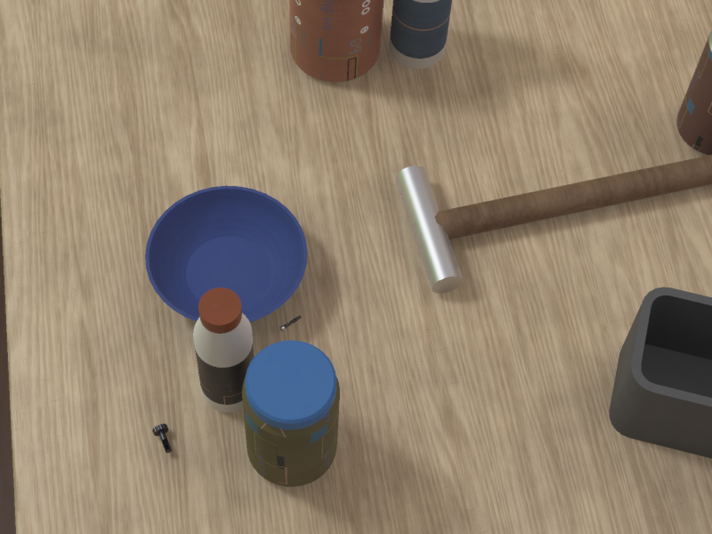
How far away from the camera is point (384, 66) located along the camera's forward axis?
126.3 cm

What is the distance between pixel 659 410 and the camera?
3.410 ft

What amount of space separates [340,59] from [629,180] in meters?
0.270

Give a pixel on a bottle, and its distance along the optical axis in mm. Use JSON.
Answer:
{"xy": [222, 349], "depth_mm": 1001}

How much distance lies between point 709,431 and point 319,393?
303mm

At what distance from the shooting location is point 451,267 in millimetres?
1132

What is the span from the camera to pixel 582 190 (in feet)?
3.851

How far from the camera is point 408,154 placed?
47.89 inches

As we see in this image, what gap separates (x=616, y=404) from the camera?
1.076 meters

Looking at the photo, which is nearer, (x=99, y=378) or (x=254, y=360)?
(x=254, y=360)

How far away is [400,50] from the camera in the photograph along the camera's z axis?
1.249 m

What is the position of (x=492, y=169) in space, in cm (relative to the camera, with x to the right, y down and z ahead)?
(11.8, -8.4, 121.2)

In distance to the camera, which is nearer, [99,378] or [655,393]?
[655,393]

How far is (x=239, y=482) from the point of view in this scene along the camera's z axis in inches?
41.81

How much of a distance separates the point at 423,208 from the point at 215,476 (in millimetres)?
280

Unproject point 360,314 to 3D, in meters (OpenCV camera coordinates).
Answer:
(0.004, 0.039, 1.137)

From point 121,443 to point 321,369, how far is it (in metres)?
0.195

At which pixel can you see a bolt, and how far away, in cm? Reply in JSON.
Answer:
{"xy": [161, 433], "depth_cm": 107.0}

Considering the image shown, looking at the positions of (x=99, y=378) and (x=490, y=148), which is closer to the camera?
(x=99, y=378)
